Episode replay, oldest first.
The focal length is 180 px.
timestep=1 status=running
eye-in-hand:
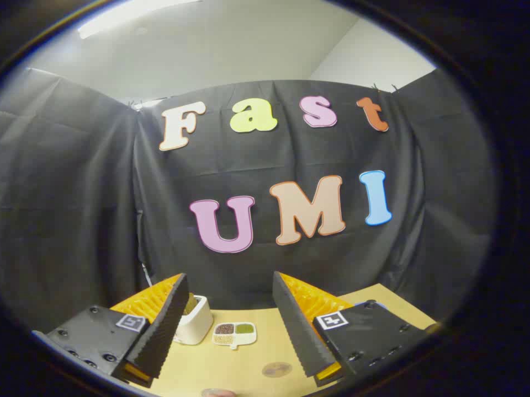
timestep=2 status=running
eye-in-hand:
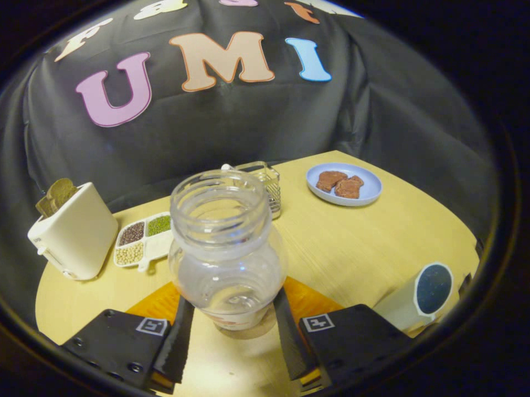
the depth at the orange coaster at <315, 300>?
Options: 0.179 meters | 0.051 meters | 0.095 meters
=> 0.095 meters
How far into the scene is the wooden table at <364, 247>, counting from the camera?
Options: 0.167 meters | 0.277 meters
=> 0.277 meters
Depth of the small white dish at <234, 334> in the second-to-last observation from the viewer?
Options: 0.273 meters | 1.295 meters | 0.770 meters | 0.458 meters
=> 0.458 meters
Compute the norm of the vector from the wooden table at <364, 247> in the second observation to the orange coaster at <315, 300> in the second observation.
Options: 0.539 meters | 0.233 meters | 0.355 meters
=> 0.233 meters
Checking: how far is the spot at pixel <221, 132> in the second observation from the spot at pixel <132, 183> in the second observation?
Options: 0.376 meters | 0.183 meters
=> 0.376 meters
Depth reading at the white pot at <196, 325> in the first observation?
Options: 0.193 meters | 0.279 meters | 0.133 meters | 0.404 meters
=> 0.404 meters
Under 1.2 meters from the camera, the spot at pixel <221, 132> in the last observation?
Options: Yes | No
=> Yes
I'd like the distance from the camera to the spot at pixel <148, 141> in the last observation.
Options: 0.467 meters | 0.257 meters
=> 0.467 meters
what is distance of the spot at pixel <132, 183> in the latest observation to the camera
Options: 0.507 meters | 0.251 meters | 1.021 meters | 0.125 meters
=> 0.507 meters
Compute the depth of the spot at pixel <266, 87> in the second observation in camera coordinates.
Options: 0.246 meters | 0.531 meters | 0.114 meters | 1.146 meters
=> 0.531 meters
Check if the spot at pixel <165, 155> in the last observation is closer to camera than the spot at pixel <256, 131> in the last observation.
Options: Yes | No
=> Yes
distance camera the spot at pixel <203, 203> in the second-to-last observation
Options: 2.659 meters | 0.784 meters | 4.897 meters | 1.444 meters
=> 0.784 meters
